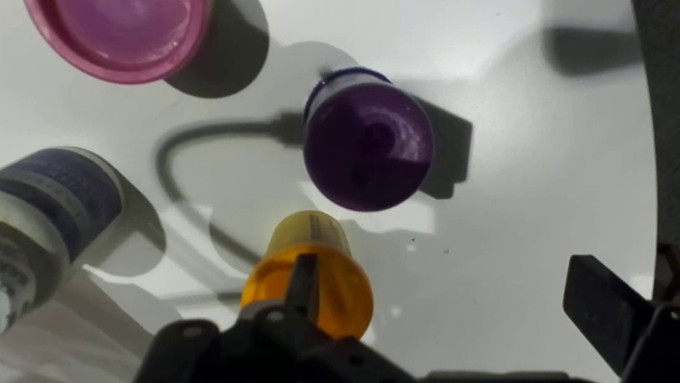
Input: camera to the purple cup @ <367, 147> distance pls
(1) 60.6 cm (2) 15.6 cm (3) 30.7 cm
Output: (2) 15.6 cm
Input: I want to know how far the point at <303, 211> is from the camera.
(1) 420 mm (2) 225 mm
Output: (2) 225 mm
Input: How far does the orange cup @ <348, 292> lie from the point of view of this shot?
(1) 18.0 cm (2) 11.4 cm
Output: (1) 18.0 cm
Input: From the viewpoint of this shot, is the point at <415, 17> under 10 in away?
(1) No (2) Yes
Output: (2) Yes
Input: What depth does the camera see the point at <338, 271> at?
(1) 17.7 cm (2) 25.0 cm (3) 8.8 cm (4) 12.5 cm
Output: (1) 17.7 cm
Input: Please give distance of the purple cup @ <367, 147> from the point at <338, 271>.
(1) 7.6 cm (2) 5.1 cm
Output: (2) 5.1 cm
